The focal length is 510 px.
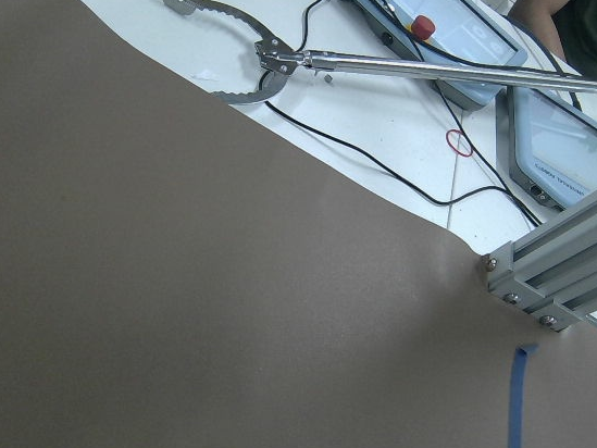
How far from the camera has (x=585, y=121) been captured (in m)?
0.77

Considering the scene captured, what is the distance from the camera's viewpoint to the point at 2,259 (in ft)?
0.70

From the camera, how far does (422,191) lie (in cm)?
53.8

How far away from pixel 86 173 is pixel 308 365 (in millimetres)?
145

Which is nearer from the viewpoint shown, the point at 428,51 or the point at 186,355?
the point at 186,355

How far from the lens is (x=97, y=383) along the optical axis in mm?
204

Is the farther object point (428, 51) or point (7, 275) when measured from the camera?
point (428, 51)

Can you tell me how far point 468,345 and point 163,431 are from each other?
0.19 meters

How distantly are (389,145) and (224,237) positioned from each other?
334 mm

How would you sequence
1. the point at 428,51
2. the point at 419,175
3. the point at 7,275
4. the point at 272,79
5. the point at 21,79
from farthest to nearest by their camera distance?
the point at 428,51, the point at 419,175, the point at 272,79, the point at 21,79, the point at 7,275

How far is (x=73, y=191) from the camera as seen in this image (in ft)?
0.80

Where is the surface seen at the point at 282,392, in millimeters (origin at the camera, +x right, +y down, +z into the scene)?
(-8, 80, 238)

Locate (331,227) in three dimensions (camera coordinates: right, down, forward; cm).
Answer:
(2.0, 0.2, 30.6)

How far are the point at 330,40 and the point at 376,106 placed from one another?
0.337ft

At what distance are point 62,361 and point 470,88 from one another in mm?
593

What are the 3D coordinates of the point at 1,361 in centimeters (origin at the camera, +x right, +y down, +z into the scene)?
(-11.4, 5.3, 19.4)

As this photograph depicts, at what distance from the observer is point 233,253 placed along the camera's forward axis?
0.27m

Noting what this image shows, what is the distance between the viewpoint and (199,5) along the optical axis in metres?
0.51

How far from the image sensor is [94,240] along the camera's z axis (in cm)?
23.6

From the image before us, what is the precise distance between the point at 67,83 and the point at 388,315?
218 millimetres

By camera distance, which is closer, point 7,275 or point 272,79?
point 7,275

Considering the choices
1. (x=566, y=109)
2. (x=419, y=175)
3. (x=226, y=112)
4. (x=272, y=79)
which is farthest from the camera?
(x=566, y=109)

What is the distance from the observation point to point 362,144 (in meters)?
0.54
